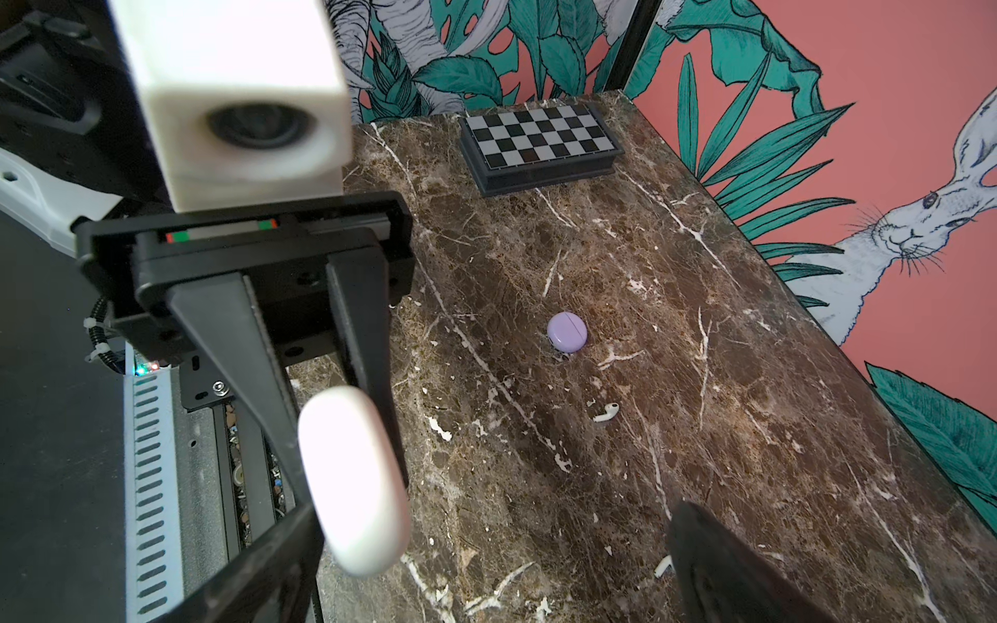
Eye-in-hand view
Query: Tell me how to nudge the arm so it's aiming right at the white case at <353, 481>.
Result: Left: 0.033 m, then up: 0.017 m.
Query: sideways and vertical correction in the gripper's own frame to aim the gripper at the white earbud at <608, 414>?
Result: Right: 0.135 m, then down: 0.184 m.
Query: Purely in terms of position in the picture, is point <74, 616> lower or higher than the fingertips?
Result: Lower.
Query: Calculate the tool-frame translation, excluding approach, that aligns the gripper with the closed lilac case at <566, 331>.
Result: Right: 0.093 m, then down: 0.114 m.
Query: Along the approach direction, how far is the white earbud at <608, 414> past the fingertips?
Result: 0.254 m.
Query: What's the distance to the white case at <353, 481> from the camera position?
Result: 0.085 m.
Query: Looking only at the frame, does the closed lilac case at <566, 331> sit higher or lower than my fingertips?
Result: Higher.
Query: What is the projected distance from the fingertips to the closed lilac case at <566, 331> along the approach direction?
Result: 0.314 m.
